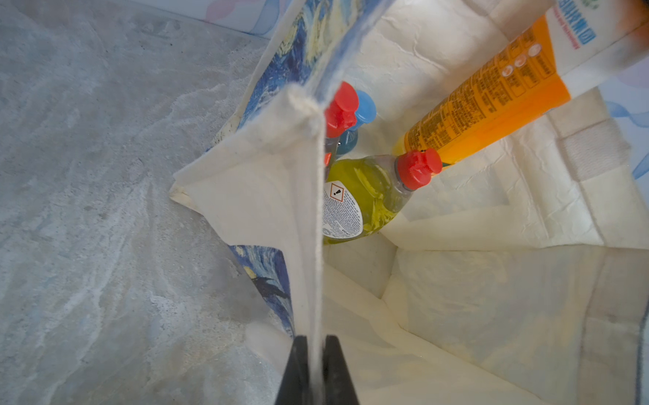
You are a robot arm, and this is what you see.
[request] Report the depth value at the point at [376, 185]. Round it. Answer in a sentence.
[reply] The point at [376, 185] sits about 22 centimetres away.
[request] Give the depth of the point at [115, 263] relative to the camera. Round it. Answer in a sentence.
[reply] The camera is 23 centimetres from the point at [115, 263].
[request] Is the point at [32, 124] located more distant from the camera compared to the point at [205, 89]? Return a boolean.
[reply] false
[request] Which has the larger distance to the camera, the point at [602, 15] or the point at [580, 110]? Answer in a sentence.
[reply] My answer is the point at [580, 110].
[request] Report the depth value at the point at [561, 4]. Round it. Tell me briefly.
[reply] 16 centimetres.
[request] What is the Euclidean distance between the point at [32, 124] and the point at [115, 263]? Round it. Tell me briefly.
[reply] Estimated: 14 centimetres.
